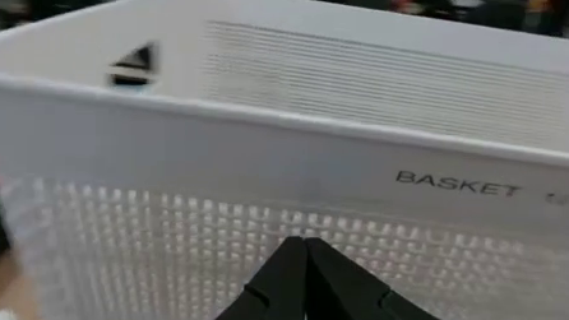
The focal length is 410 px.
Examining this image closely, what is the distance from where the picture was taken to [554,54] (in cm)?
35.5

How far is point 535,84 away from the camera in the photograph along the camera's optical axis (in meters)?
0.36

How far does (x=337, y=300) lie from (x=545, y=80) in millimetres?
369

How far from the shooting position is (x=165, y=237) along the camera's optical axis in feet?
0.38

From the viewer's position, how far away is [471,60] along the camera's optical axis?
1.165ft

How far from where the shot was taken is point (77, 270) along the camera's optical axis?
125 mm

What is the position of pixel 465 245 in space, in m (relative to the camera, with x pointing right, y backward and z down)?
(0.048, -0.112, 0.023)

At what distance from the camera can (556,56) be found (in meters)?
0.35

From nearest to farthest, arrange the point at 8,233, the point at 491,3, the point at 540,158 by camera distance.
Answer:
the point at 540,158 < the point at 8,233 < the point at 491,3

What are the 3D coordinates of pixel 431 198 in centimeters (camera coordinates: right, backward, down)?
(3.6, -10.3, 1.0)

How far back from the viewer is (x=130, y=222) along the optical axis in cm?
11.4

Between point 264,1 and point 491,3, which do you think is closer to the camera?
point 264,1

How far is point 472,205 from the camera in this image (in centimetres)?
10.4

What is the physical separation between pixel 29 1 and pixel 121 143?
66.1cm

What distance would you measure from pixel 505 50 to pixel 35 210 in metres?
0.36

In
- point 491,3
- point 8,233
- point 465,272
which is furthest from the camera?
point 491,3

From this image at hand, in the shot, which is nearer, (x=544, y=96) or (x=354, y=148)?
(x=354, y=148)

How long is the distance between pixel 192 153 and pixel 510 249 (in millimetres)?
87

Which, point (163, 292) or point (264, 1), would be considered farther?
point (264, 1)

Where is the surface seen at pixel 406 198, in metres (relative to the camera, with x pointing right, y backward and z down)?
(0.030, -0.104, 0.010)

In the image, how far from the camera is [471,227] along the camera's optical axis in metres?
0.11

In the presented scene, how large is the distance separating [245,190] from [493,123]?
1.066 feet
